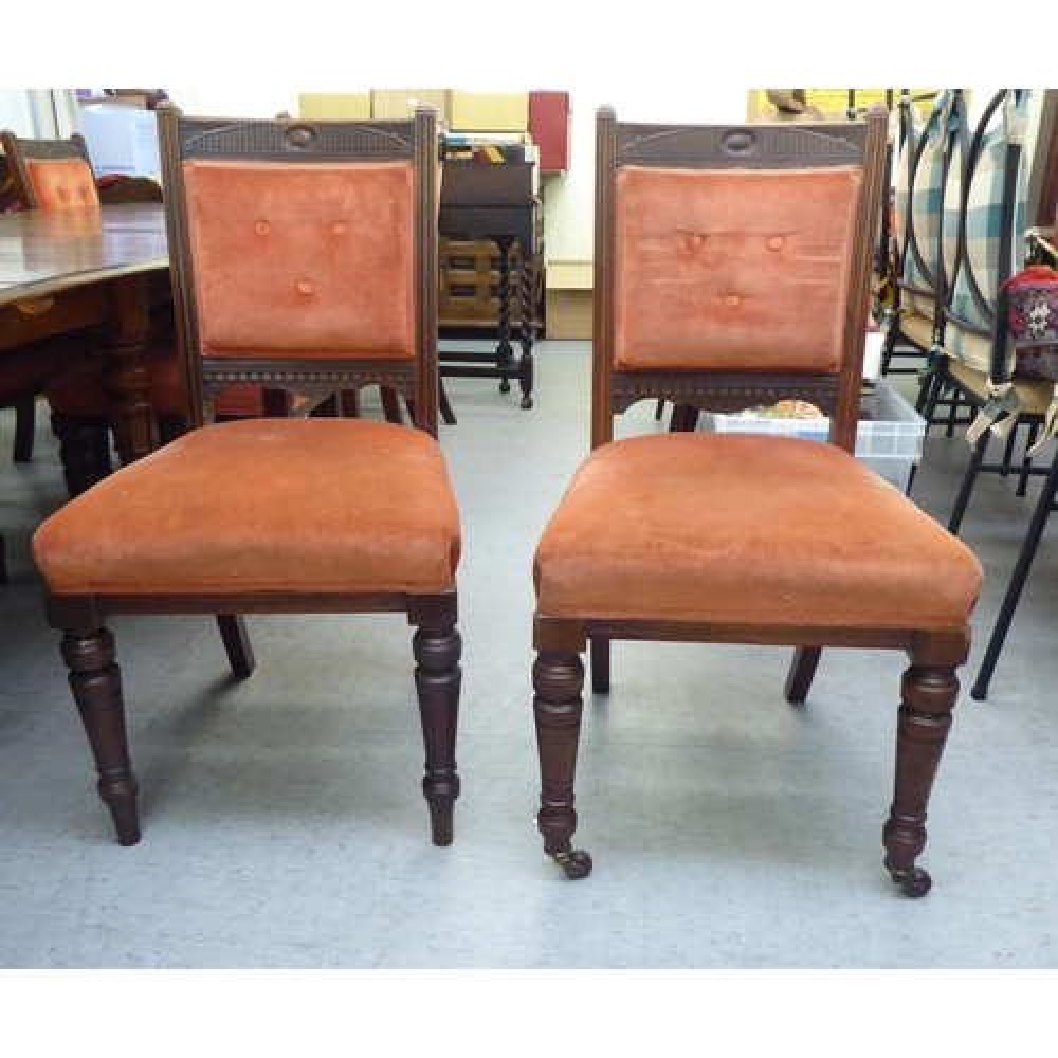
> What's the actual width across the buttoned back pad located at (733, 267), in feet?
1.0 ft
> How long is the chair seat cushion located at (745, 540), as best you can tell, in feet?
1.6 ft
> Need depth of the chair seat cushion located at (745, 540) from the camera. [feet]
5.2 ft
